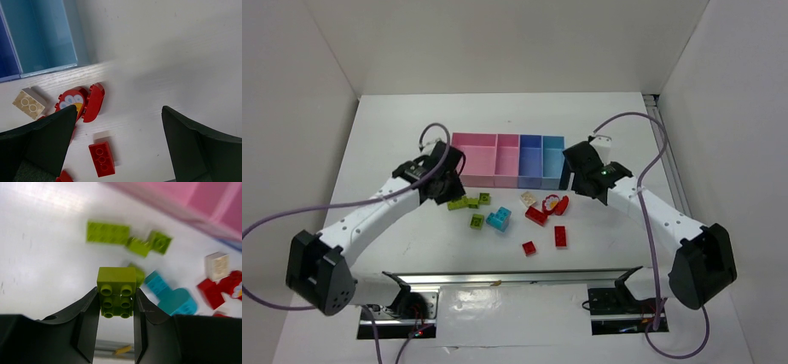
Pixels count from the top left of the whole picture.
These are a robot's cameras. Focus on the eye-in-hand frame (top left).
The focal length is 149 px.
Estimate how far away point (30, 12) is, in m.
0.223
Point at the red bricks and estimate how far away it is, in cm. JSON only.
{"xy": [101, 159], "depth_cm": 26.2}
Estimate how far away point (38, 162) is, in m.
0.086
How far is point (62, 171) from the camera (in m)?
0.283
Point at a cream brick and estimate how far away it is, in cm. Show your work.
Position in the image: (29, 103)
Endpoints: (18, 94), (42, 112)
Apparent span = √((42 - 18)² + (112 - 94)²) = 30 px
Actual span ≈ 4.7 cm
Depth = focal length · actual span / apparent span = 149 · 4.7 / 30 = 23.3 cm
